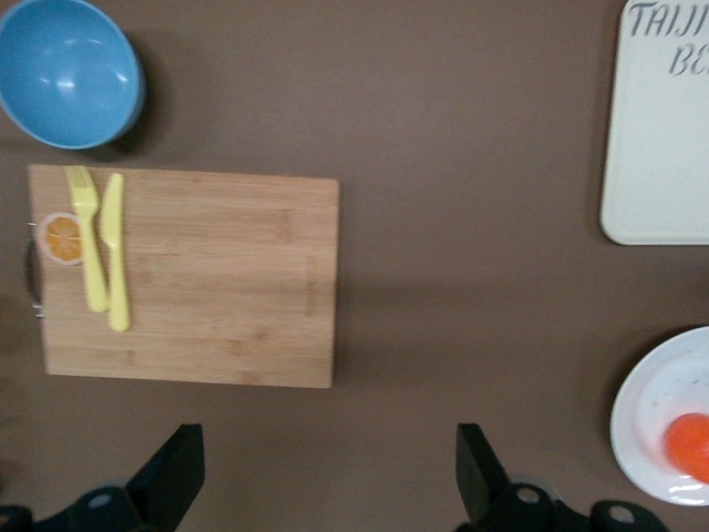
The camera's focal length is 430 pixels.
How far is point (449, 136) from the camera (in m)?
0.46
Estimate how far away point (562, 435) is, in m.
0.52
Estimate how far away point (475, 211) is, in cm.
47.3
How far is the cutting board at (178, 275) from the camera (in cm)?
47.3
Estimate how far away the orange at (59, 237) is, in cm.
46.4
